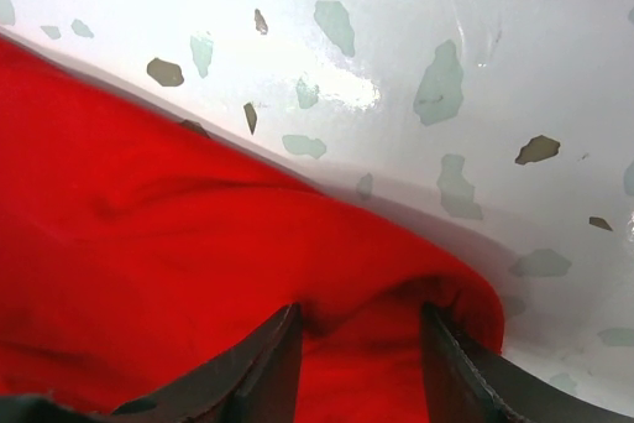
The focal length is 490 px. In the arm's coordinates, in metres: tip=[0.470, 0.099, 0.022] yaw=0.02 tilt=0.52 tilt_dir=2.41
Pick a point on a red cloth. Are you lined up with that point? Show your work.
Red cloth: pixel (127, 244)
Spot straight below the gripper: (363, 309)
Gap right in the image ≈ -0.092 m
Gap up in the image ≈ 0.005 m
Image right, in the arm's axes = (cos(yaw), sin(yaw)) = (cos(0.02), sin(0.02)) = (1.000, 0.020)
Image up, in the arm's axes = (-sin(yaw), cos(yaw)) = (-0.020, 1.000)
Move = gap right * image right + gap up * image up = -0.092 * (1.000, 0.020) + 0.005 * (-0.020, 1.000) = (-0.092, 0.003) m
Target = tip + move = (0.470, 0.099) + (-0.092, 0.003) = (0.378, 0.102) m
Length of the move = sqrt((-0.092)^2 + 0.003^2) = 0.092 m
Lined up (within 0.02 m)? 0.092 >= 0.02, so no
